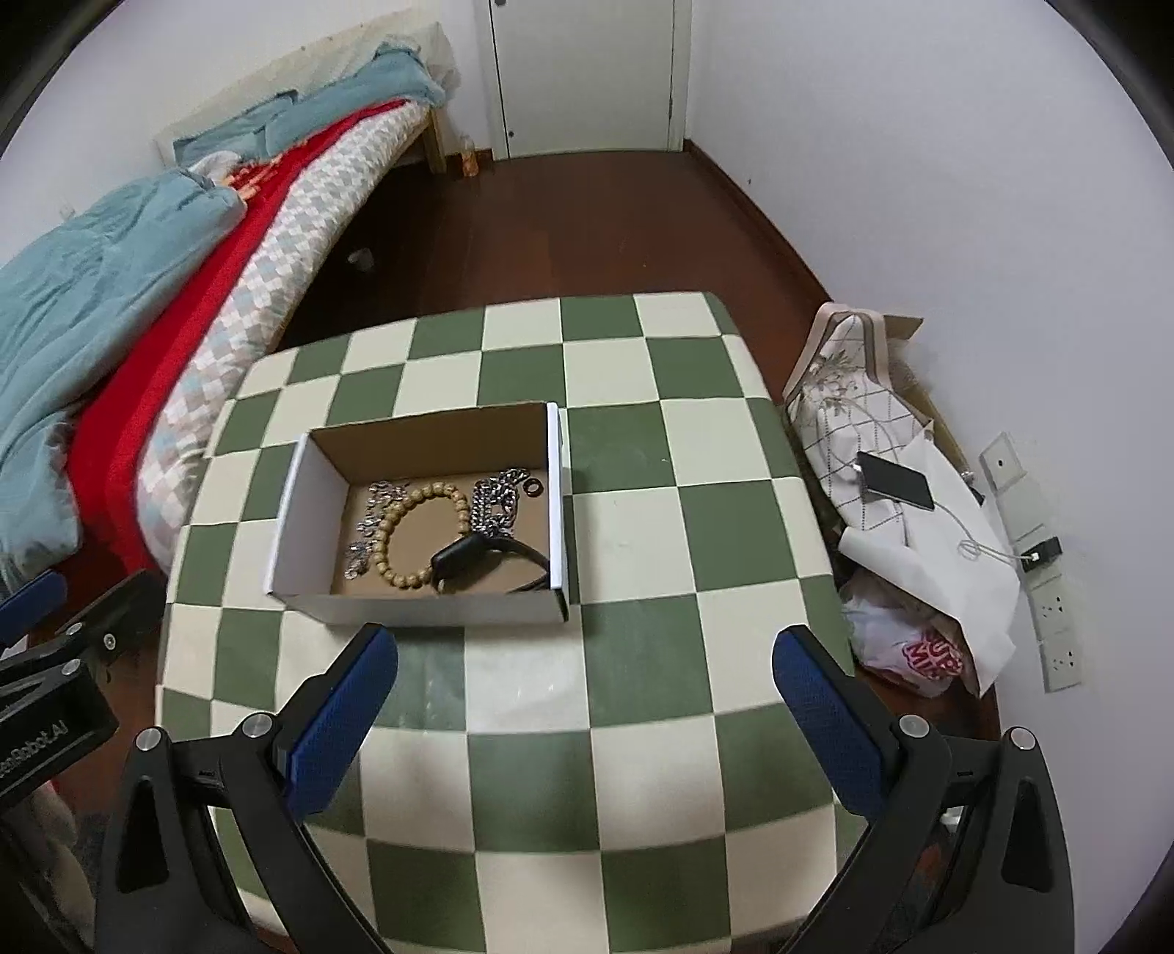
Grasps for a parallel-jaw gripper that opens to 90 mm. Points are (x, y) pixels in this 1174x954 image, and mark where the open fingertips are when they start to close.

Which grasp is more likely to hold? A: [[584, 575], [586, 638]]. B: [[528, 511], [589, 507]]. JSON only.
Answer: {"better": "B", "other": "finger_hits_object"}

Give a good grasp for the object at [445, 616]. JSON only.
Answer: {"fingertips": [[392, 643], [396, 584]]}

